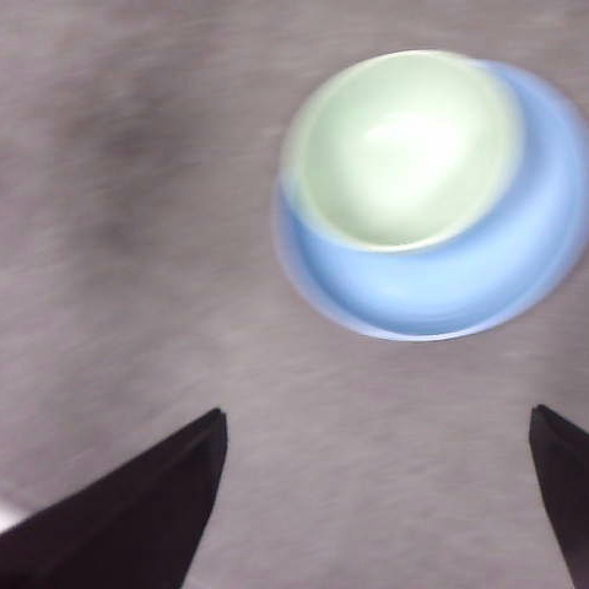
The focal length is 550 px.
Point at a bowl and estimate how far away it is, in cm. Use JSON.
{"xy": [400, 147], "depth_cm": 40.3}
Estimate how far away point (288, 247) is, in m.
0.37
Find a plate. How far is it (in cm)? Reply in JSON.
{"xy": [490, 276], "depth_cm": 35.9}
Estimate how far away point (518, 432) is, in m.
0.33
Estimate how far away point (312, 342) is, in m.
0.37
